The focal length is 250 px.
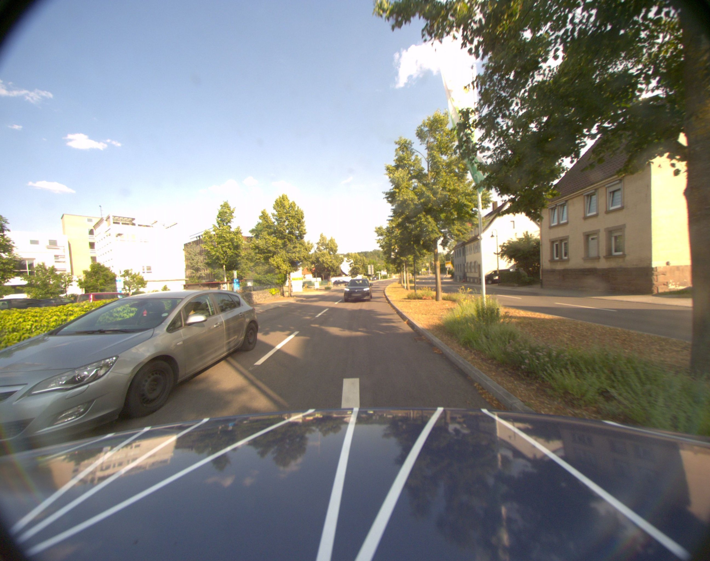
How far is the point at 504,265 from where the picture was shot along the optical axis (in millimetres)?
36040

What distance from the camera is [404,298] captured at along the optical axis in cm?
1838

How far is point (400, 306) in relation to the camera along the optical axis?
44.5 ft

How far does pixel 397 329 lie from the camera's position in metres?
8.27

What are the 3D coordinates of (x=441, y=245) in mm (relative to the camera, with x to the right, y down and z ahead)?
(5255, -2309, 15347)

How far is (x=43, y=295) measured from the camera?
3913 cm

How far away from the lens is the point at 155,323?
448 centimetres

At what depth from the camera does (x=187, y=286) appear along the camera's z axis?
55.0 metres

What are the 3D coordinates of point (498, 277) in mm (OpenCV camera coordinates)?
(19440, -724, 34098)

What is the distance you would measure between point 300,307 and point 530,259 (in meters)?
25.2

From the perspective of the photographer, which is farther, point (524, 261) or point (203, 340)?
point (524, 261)

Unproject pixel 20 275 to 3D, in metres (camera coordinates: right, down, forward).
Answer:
(-15.07, -0.33, 11.18)

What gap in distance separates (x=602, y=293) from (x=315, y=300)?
66.2ft

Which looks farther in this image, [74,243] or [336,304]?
[74,243]

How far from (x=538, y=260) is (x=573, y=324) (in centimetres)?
2377

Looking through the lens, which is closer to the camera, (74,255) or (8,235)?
(8,235)

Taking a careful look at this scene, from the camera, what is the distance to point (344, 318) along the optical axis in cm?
1097

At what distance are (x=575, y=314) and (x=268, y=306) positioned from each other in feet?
51.7

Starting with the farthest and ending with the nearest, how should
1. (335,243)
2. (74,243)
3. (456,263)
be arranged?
(74,243)
(456,263)
(335,243)

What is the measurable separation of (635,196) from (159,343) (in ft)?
71.6

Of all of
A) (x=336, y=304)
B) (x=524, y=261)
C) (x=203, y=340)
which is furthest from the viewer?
(x=524, y=261)

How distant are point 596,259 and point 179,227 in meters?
76.6

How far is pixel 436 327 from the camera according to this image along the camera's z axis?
7980 millimetres
